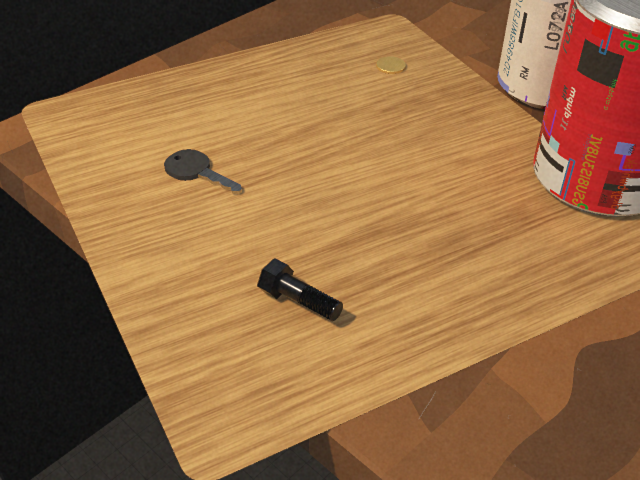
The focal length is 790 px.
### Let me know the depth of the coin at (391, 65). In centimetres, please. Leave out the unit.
52.5

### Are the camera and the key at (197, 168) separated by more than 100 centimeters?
No

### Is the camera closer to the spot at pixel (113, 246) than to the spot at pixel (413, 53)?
Yes

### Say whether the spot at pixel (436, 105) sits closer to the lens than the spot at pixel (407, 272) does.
No

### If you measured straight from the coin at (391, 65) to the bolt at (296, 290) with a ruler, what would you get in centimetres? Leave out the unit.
22.4

